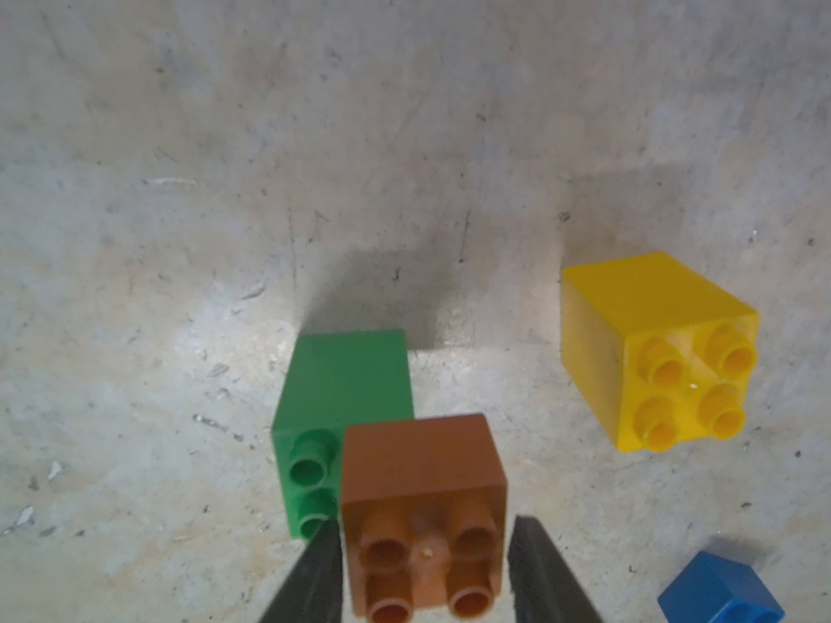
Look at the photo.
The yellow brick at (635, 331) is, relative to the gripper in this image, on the right.
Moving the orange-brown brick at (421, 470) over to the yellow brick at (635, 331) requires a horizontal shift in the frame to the right.
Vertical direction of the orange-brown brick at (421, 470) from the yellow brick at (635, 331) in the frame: down
